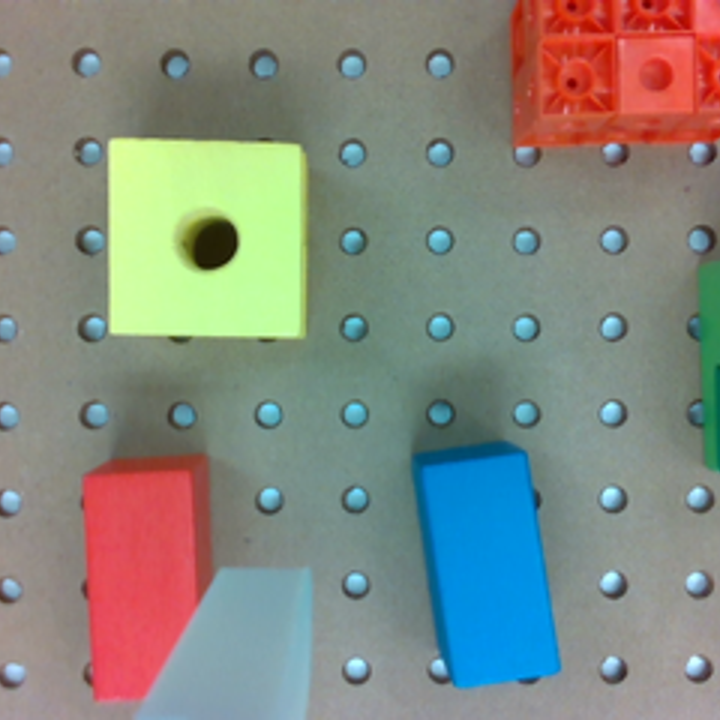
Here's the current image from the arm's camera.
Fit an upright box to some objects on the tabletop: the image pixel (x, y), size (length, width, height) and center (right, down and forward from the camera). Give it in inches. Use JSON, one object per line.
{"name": "red rectangular block", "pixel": [655, 73], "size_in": [0.9, 0.8, 1.5], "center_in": [2.9, -2.8, 9.8]}
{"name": "red rectangular block", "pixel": [571, 94], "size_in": [0.9, 0.9, 1.5], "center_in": [2.1, -2.8, 9.8]}
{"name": "yellow cube with hole", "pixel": [205, 238], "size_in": [2.0, 2.0, 1.3], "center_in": [-1.6, -1.2, 9.9]}

